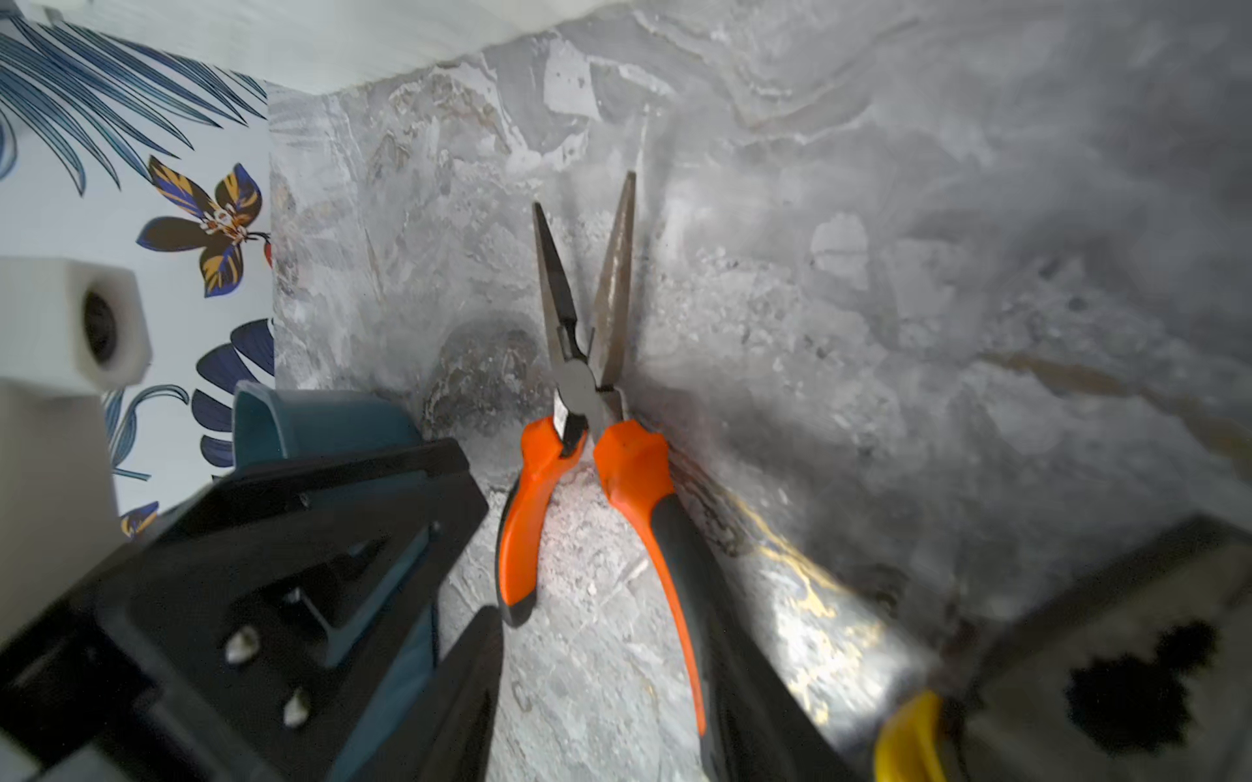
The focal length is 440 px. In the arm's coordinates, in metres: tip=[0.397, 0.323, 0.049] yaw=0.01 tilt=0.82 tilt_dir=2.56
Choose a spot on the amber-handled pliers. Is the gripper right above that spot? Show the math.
Amber-handled pliers: pixel (758, 734)
Spot straight below the gripper: (658, 598)
Offset right in the image ≈ 0.036 m
Offset up in the image ≈ 0.002 m
Image right, in the arm's axes = (cos(yaw), sin(yaw)) = (cos(0.01), sin(0.01)) = (1.000, 0.010)
Image up, in the arm's axes = (-sin(yaw), cos(yaw)) = (-0.010, 1.000)
Move = offset right * image right + offset up * image up = 0.036 * (1.000, 0.010) + 0.002 * (-0.010, 1.000) = (0.036, 0.002) m
Goal = tip + move = (0.397, 0.323) + (0.036, 0.002) = (0.433, 0.325) m
Length of the move = sqrt(0.036^2 + 0.002^2) = 0.036 m
Lined up (within 0.02 m)? 0.036 >= 0.02, so no
